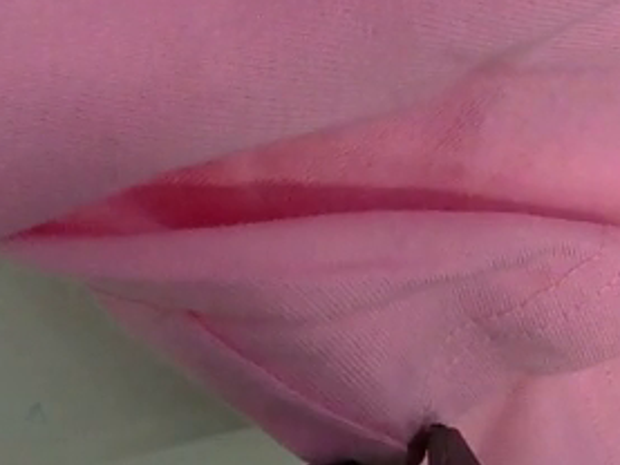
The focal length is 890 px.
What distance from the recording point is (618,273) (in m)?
0.148

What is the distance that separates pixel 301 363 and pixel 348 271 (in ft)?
0.056

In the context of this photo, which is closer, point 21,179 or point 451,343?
point 21,179

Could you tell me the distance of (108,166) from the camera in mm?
112

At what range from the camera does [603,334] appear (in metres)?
0.151

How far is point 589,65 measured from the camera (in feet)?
0.435

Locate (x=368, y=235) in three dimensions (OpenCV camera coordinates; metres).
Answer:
(0.009, 0.001, 0.131)

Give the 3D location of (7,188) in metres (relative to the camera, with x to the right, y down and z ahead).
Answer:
(-0.035, -0.005, 0.110)

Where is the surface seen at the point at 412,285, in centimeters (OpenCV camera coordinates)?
(1.6, 0.8, 13.6)

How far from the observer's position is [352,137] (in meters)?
0.129

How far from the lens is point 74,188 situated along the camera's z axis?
11.3cm

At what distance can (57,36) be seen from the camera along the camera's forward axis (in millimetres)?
104

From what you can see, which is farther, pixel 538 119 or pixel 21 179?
pixel 538 119

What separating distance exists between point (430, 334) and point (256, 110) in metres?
0.051

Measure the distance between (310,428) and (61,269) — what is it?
0.048m

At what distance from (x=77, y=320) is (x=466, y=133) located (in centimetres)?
6.3

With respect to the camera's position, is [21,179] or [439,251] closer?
[21,179]

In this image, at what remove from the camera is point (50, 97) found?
105mm

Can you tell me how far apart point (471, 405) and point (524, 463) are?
2.3cm

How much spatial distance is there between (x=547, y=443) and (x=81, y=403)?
0.289ft

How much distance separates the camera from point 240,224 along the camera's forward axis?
128 millimetres
